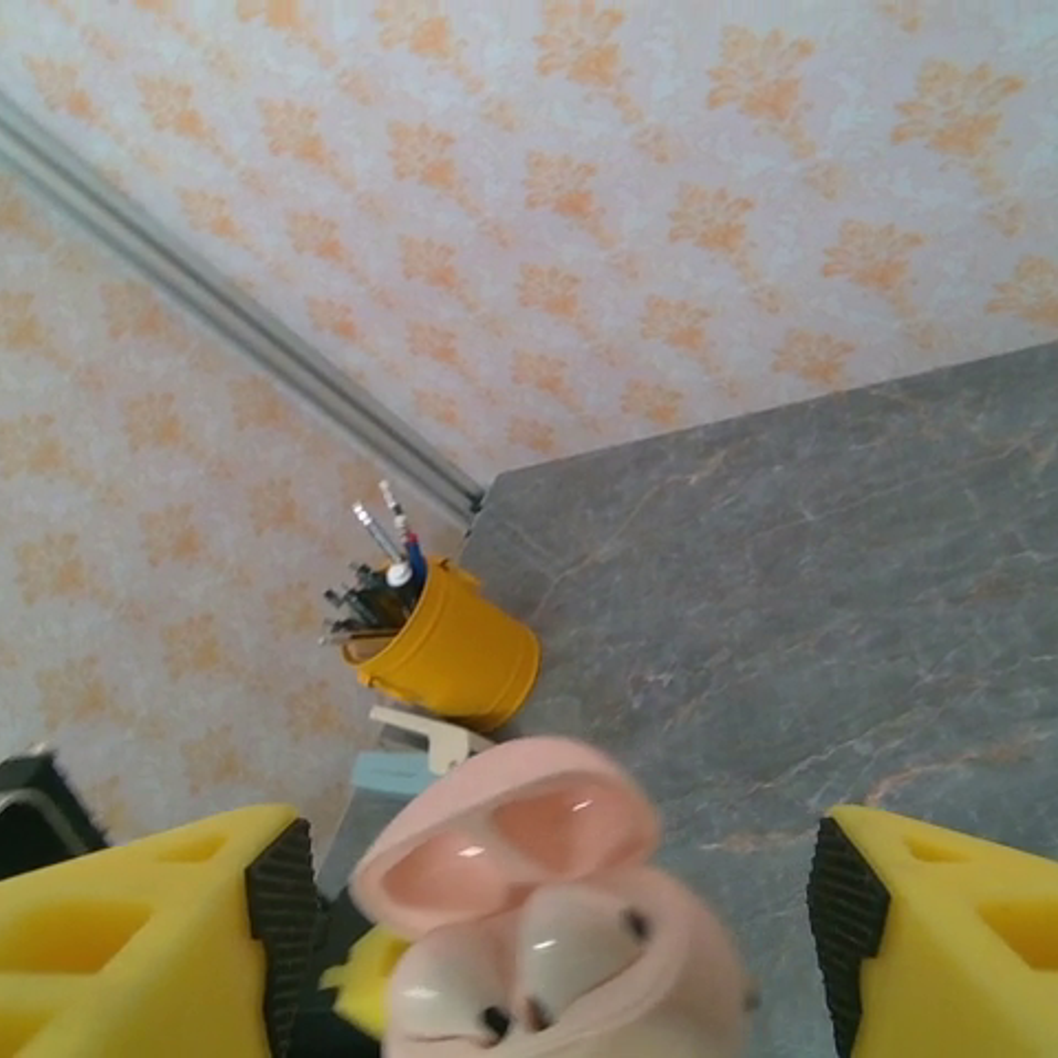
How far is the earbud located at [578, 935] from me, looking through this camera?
10.7 cm
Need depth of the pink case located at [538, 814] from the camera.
12.0 cm
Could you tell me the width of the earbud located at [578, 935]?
1.6 cm
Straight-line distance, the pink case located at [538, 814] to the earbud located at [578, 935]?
1.8 cm
